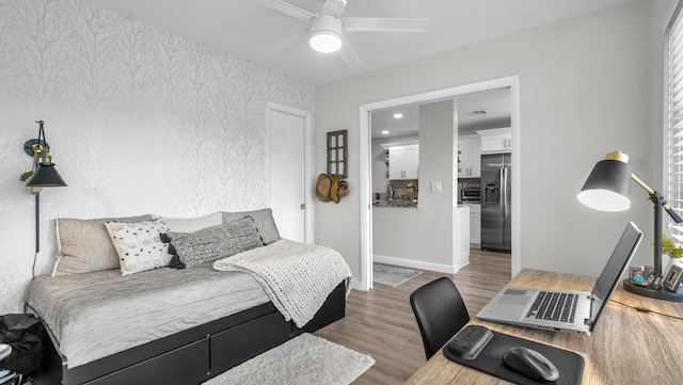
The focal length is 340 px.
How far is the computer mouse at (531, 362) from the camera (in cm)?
80.6
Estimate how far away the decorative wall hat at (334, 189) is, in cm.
405.1
